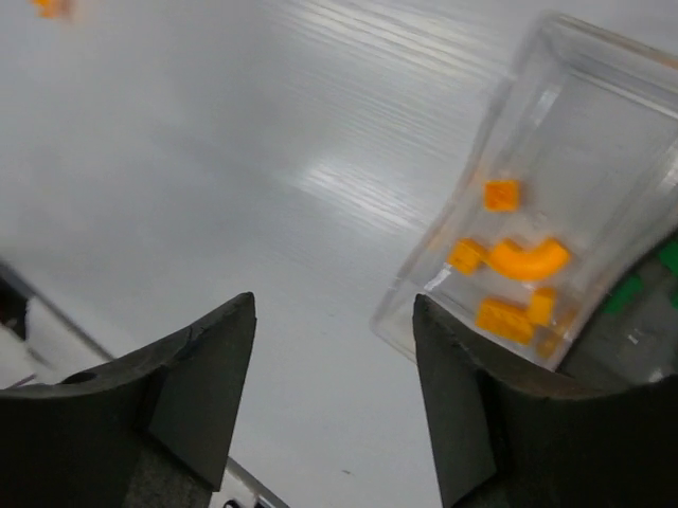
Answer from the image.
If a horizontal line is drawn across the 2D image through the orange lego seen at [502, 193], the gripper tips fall below it.
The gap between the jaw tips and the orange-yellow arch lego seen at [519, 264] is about 12.5 centimeters.
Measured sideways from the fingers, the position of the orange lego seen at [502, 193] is 8.6 centimeters right.
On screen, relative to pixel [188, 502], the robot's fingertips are higher.
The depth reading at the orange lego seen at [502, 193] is 21.8 centimeters.
